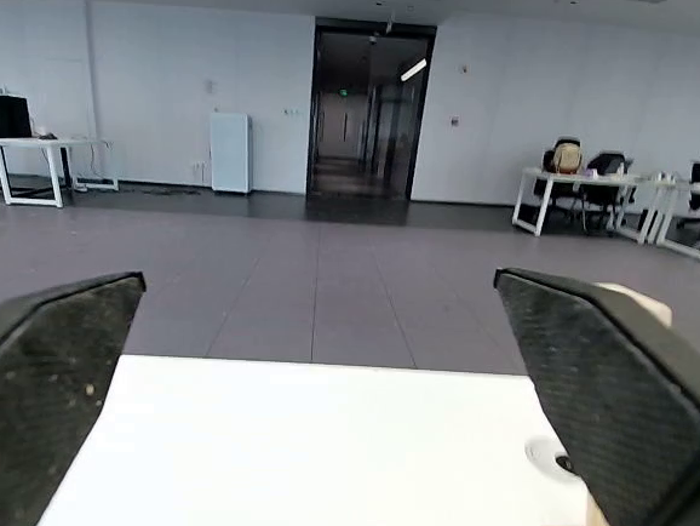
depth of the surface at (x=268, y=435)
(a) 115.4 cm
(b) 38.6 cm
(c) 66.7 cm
b
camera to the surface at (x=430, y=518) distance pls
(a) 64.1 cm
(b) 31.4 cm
b
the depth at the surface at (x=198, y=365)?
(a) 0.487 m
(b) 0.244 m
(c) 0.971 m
a
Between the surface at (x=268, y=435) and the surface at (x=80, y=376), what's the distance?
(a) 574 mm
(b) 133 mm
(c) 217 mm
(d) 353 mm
d
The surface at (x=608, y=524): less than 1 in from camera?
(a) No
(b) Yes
a
